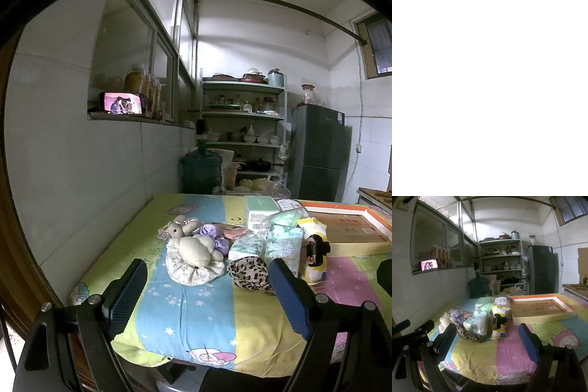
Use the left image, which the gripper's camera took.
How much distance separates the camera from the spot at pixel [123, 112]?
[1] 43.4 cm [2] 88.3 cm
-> [1] 43.4 cm
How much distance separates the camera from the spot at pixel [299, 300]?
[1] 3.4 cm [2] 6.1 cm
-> [2] 6.1 cm
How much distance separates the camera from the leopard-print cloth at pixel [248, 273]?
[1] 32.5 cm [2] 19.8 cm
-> [2] 19.8 cm
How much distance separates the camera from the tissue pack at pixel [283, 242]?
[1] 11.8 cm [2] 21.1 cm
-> [2] 21.1 cm
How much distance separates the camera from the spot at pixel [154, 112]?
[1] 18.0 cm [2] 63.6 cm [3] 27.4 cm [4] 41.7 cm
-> [2] 63.6 cm
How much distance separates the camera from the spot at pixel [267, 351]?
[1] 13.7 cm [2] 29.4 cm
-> [1] 13.7 cm
